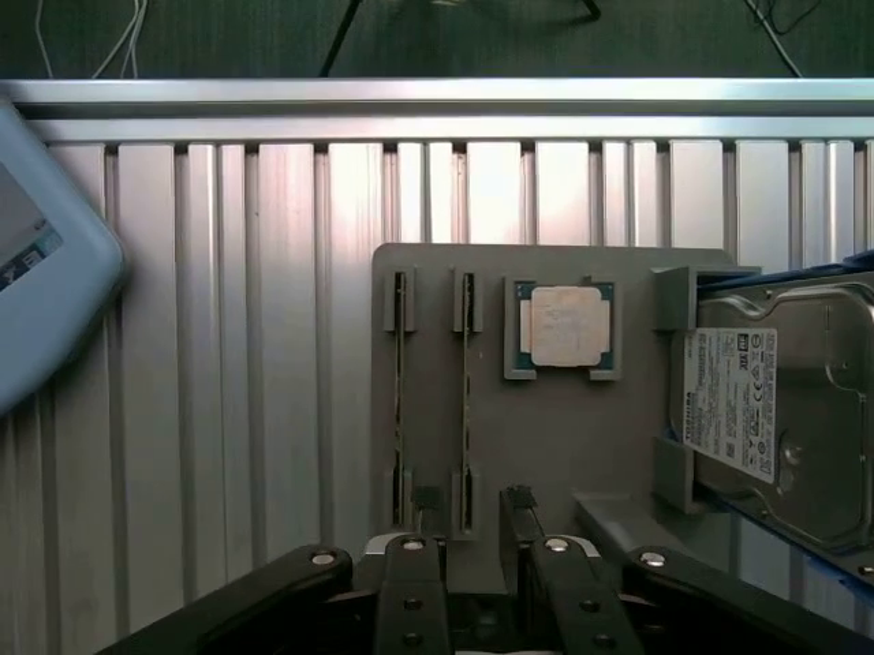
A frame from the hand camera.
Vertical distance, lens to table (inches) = 12.2
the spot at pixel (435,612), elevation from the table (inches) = 9.0
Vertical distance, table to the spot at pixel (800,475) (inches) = 4.7
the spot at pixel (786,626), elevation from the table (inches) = 9.2
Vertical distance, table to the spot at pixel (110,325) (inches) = 0.0
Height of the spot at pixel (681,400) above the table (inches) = 1.1
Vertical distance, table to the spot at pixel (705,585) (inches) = 8.7
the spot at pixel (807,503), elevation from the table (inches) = 4.8
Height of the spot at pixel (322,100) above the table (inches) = 0.0
